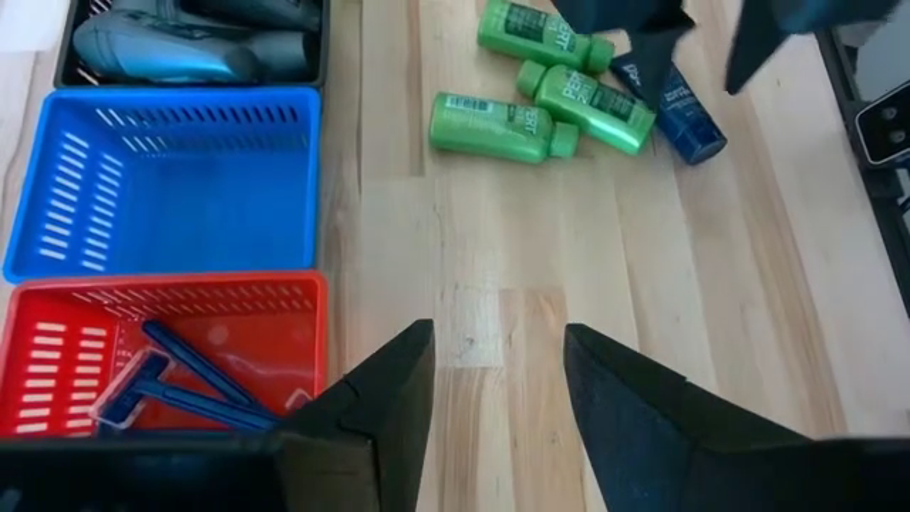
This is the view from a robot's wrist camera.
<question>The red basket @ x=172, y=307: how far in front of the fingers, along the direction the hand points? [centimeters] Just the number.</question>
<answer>14.0</answer>
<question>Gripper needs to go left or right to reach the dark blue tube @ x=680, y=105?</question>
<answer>right</answer>
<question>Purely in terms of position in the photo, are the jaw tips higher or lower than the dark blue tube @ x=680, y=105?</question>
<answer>lower</answer>
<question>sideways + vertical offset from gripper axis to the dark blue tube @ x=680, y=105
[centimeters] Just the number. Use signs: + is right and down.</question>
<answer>14.1, -4.8</answer>
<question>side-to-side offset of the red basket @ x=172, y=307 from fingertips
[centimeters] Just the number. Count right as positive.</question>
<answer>-17.5</answer>
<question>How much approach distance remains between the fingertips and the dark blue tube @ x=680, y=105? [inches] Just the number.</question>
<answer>9.3</answer>
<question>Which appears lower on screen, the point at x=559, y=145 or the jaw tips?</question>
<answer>the jaw tips</answer>
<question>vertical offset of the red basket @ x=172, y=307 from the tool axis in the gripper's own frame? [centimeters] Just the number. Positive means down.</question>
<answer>6.0</answer>
